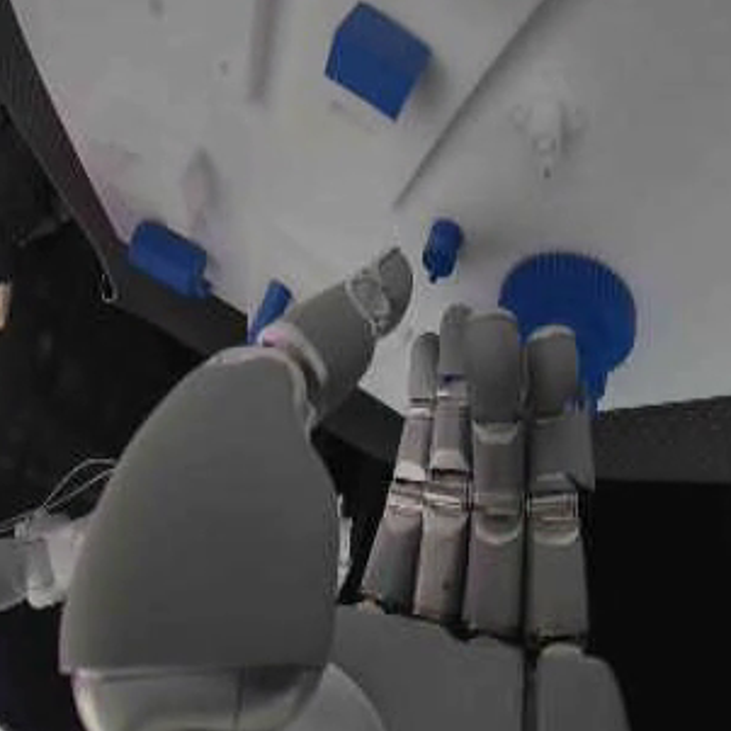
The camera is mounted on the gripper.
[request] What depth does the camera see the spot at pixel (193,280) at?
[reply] 24.3 centimeters
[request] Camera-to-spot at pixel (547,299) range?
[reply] 12.2 centimeters
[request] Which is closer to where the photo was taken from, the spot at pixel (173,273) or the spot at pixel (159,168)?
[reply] the spot at pixel (159,168)
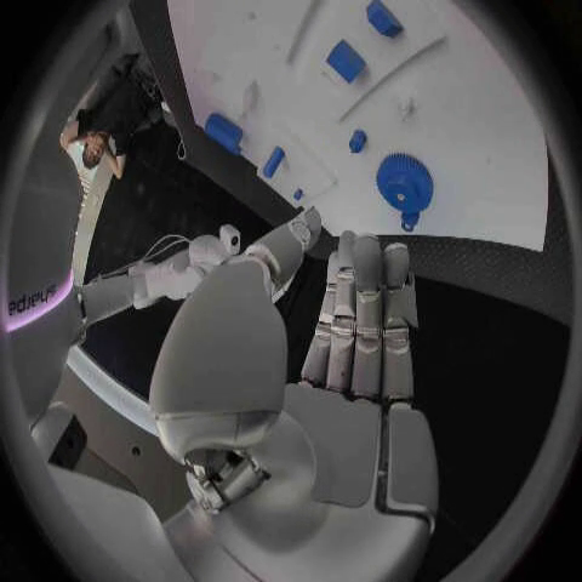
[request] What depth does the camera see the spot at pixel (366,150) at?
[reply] 14.1 centimeters
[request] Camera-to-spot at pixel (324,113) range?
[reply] 12.7 centimeters
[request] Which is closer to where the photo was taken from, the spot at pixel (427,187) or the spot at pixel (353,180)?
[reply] the spot at pixel (427,187)
